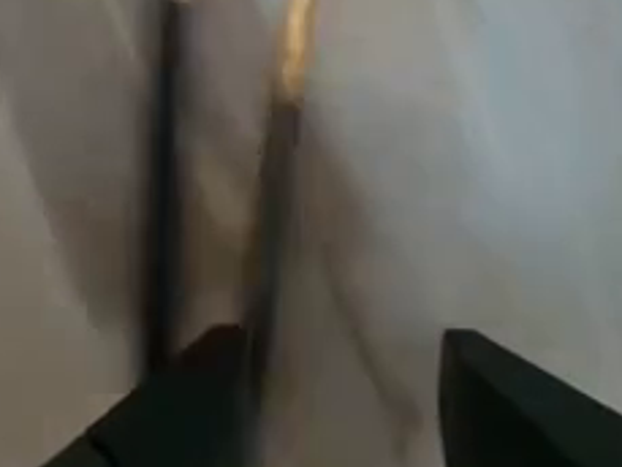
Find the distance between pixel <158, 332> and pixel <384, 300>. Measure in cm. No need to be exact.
roughly 3cm

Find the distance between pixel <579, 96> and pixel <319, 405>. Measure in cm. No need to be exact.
roughly 5cm

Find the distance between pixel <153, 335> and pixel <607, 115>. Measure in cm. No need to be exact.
roughly 7cm

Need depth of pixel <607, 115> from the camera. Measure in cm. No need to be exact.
roughly 12cm

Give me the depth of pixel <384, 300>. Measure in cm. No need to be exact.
roughly 12cm

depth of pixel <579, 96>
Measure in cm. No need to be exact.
roughly 12cm

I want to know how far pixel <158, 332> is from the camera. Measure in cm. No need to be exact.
roughly 12cm

